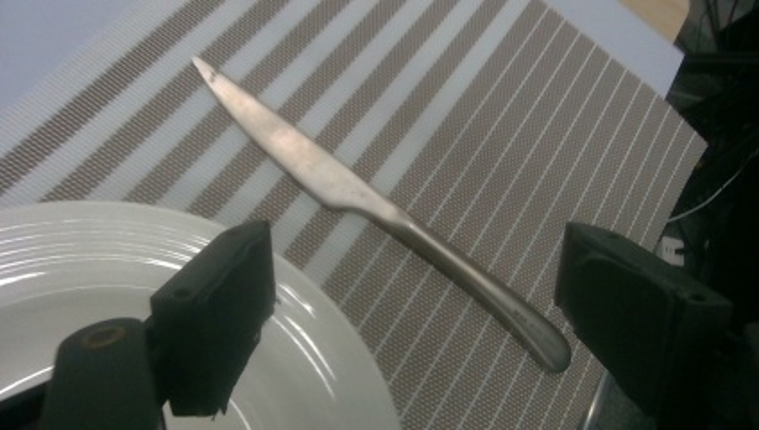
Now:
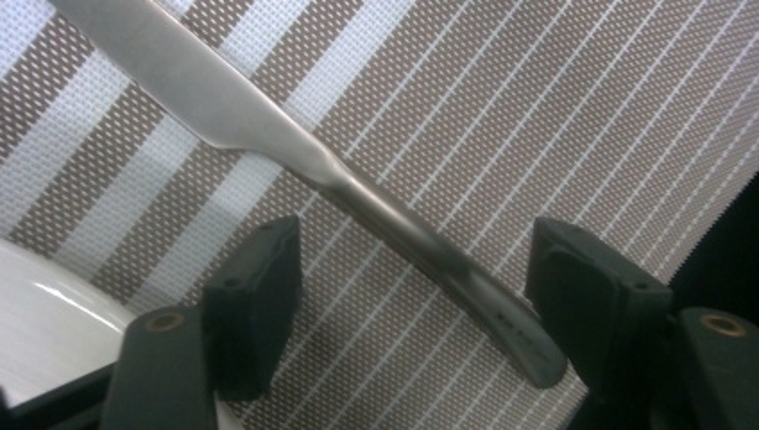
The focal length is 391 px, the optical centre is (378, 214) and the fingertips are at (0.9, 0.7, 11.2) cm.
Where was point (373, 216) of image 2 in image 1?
[426, 247]
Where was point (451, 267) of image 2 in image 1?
[480, 282]
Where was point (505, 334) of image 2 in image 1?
[523, 330]
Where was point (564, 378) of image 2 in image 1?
[576, 360]
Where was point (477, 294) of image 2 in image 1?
[499, 301]
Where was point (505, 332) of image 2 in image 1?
[523, 328]
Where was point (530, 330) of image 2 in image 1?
[540, 324]
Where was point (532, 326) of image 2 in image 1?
[541, 321]
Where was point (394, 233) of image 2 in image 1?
[441, 259]
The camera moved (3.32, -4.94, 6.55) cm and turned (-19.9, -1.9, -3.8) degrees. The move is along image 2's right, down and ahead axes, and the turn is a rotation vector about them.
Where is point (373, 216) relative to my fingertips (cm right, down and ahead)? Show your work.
Match in image 1: (426, 247)
Lens distortion: small
Corrected for the turn = (426, 247) rotated by (19.9, 1.9, 3.8) degrees = (443, 112)
Disparity in y = 112 − 216 = -104 px
Pixels from centre = 112 − 214 = -102 px
Depth = (focal length × move down − pixels from centre × move ahead) ÷ disparity = (391 × (-4.94) − (-102) × 6.55) ÷ (-104) = (-1931.54 − (-668.1)) ÷ (-104) = -1263.44 ÷ (-104) = 12.1 cm
Right of the camera = (x − centre x) × depth ÷ focal length = (373 − 378) × 12.1 ÷ 391 = -0.2 cm
Down from the camera = (y − centre y) × depth ÷ focal length = (216 − 214) × 12.1 ÷ 391 = 0.1 cm
From the fingertips = (right, down, depth) − fingertips = (-0.2, 0.1, 12.1) − (0.9, 0.7, 11.2) = (-1.1, -0.6, 0.9) cm
Would closing now pinch that exact spot? maybe
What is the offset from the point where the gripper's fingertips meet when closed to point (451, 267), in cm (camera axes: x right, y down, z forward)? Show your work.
Match in image 1: (480, 282)
Lens distortion: small
Corrected for the turn = (480, 282) rotated by (19.9, 1.9, 3.8) degrees = (494, 152)
Disparity in y = 152 − 267 = -115 px
Pixels from centre = 152 − 214 = -62 px
Depth = (focal length × move down − pixels from centre × move ahead) ÷ disparity = (391 × (-4.94) − (-62) × 6.55) ÷ (-115) = (-1931.54 − (-406.1)) ÷ (-115) = -1525.44 ÷ (-115) = 13.3 cm
Right of the camera = (x − centre x) × depth ÷ focal length = (451 − 378) × 13.3 ÷ 391 = 2.5 cm
Down from the camera = (y − centre y) × depth ÷ focal length = (267 − 214) × 13.3 ÷ 391 = 1.8 cm
From the fingertips = (right, down, depth) − fingertips = (2.5, 1.8, 13.3) − (0.9, 0.7, 11.2) = (1.6, 1.1, 2.1) cm
Would closing now pinch that exact spot? no
